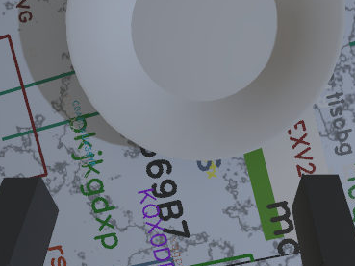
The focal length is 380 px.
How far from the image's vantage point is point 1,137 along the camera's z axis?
0.258 m

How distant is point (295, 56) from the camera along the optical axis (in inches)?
8.12

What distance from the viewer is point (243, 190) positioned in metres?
0.227

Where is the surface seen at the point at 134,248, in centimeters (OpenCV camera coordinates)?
(-2.7, 7.4, 24.4)

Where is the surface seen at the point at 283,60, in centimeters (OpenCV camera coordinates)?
(6.0, -4.1, 21.0)

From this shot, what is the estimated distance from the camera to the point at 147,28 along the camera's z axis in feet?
0.753

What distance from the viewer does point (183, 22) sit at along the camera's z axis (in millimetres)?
225

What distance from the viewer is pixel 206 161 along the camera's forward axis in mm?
231

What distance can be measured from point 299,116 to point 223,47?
0.060 metres

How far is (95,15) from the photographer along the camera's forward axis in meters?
0.226

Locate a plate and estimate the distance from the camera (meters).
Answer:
(204,50), 0.223 meters

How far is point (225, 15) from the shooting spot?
21.9 cm
